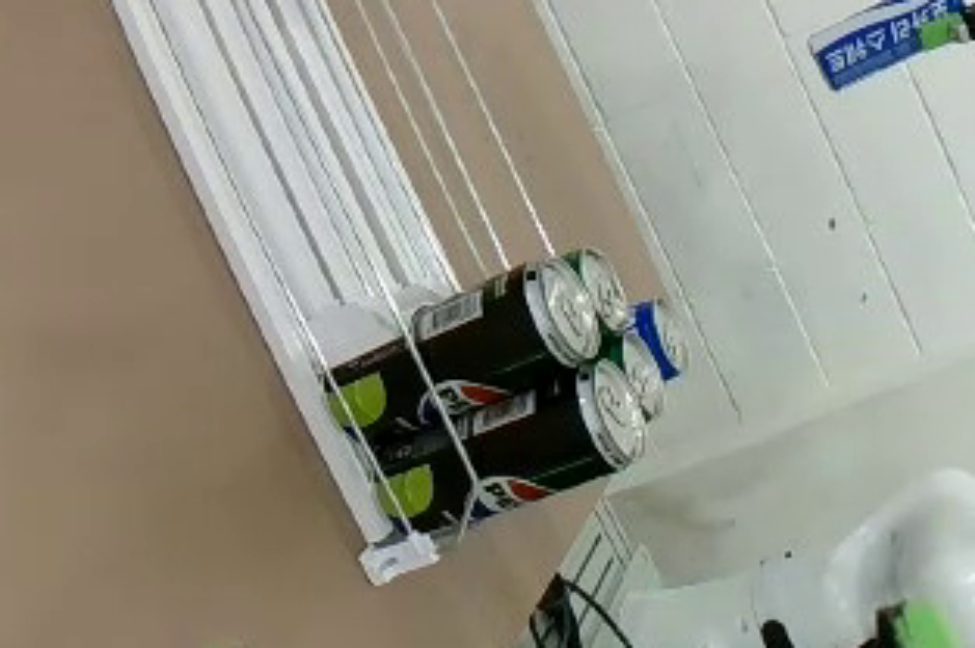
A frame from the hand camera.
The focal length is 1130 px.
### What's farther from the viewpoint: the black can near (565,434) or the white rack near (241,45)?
white rack

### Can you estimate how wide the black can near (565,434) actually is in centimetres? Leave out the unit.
5.2

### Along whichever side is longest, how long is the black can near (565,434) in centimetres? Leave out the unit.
14.0

